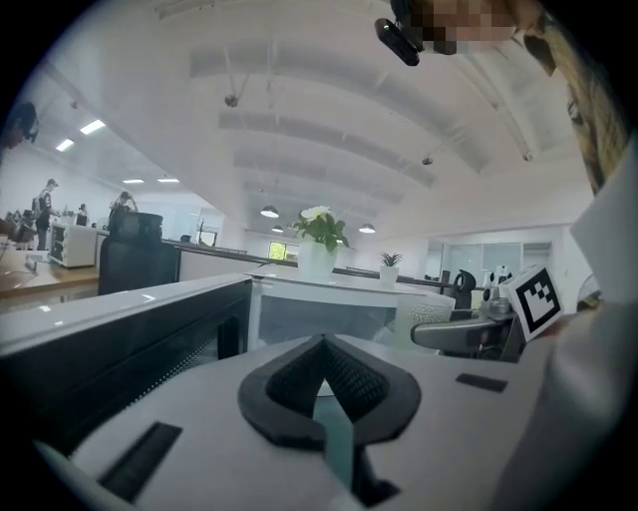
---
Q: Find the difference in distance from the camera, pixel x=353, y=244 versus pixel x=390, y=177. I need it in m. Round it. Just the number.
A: 2.3
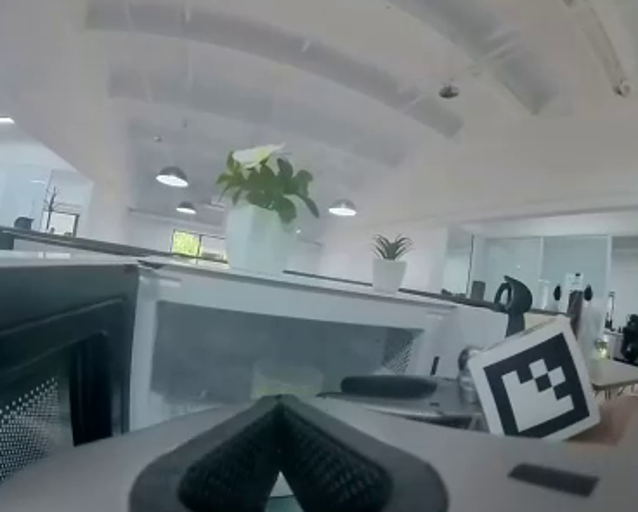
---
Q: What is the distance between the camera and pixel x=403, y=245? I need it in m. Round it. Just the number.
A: 0.4
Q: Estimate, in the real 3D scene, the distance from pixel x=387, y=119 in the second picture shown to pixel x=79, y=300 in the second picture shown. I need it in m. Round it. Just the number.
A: 4.2
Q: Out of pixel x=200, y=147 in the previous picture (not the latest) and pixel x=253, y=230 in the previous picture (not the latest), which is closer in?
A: pixel x=200, y=147 in the previous picture (not the latest)
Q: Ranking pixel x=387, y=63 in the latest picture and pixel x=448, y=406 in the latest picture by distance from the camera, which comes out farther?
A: pixel x=387, y=63 in the latest picture
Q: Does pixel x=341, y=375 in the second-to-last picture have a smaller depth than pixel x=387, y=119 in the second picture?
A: Yep.
